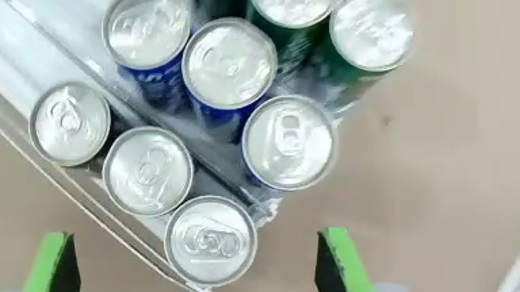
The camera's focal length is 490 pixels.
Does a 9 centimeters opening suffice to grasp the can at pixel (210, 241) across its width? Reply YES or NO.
YES

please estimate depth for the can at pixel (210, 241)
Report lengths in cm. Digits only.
26.5

